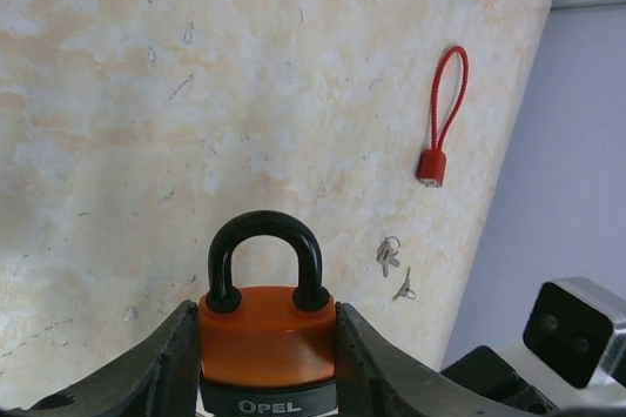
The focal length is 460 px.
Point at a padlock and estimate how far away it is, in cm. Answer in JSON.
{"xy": [267, 336], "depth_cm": 12.7}
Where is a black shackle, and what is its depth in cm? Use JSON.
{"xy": [264, 222], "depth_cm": 12.1}
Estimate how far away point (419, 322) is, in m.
0.587
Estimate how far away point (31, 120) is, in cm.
18.2
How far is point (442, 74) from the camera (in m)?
0.451
